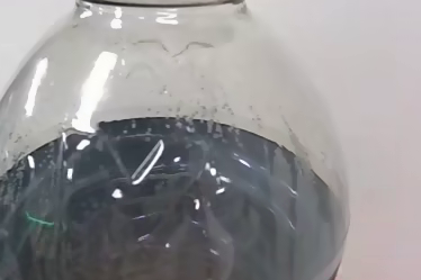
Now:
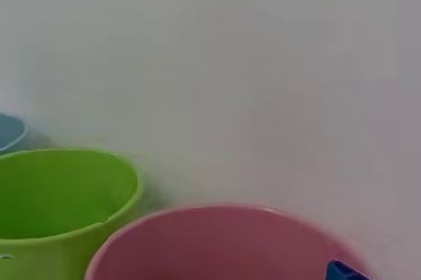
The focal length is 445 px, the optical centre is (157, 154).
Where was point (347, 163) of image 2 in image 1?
out of view
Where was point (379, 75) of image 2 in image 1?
out of view
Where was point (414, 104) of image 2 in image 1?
out of view
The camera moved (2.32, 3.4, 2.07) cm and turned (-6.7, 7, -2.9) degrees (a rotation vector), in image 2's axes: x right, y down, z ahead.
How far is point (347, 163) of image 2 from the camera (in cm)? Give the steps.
Same point in image 1: out of view, so can't triangulate
Depth ≈ 29.5 cm
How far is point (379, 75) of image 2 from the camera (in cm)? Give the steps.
Same point in image 1: out of view, so can't triangulate
Depth ≈ 26.6 cm
